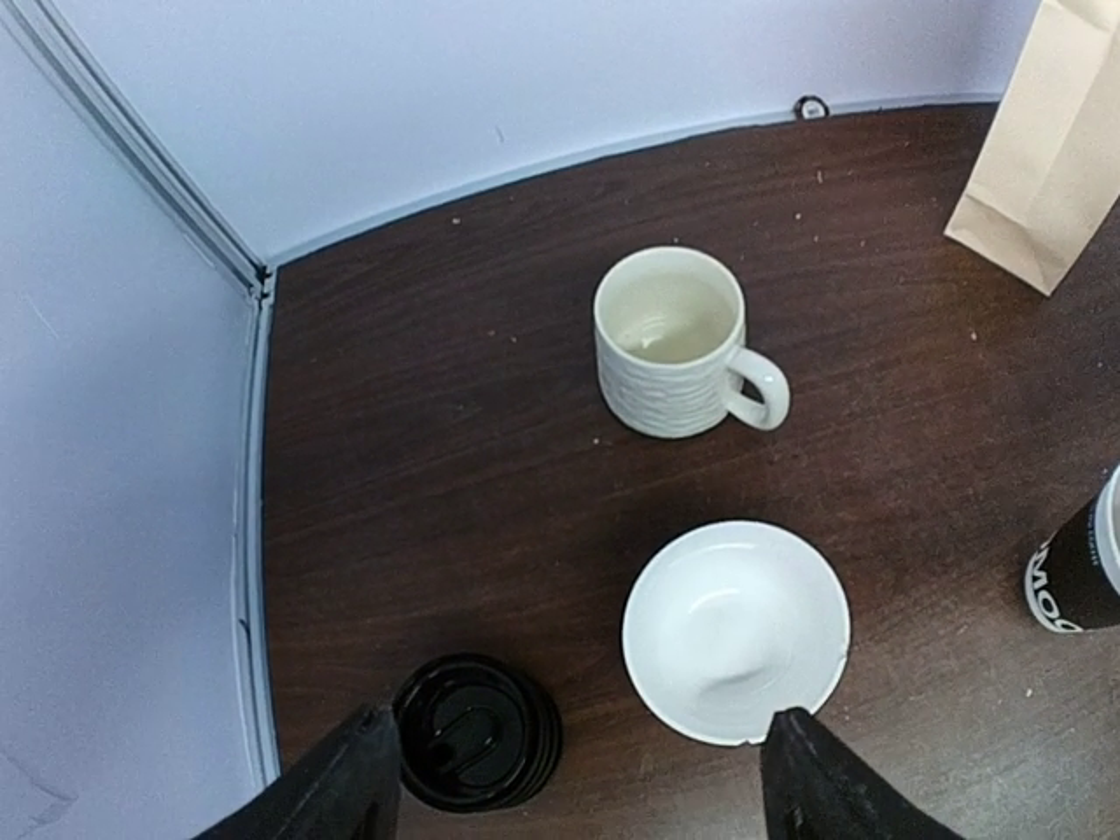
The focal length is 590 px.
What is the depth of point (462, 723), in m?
0.302
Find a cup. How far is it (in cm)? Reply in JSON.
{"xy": [671, 307], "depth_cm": 38.9}
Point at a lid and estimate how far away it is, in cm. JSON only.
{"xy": [480, 725], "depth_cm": 29.6}
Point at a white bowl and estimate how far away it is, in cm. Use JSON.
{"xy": [737, 622], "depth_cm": 32.8}
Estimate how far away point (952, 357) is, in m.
0.381
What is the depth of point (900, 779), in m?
0.278
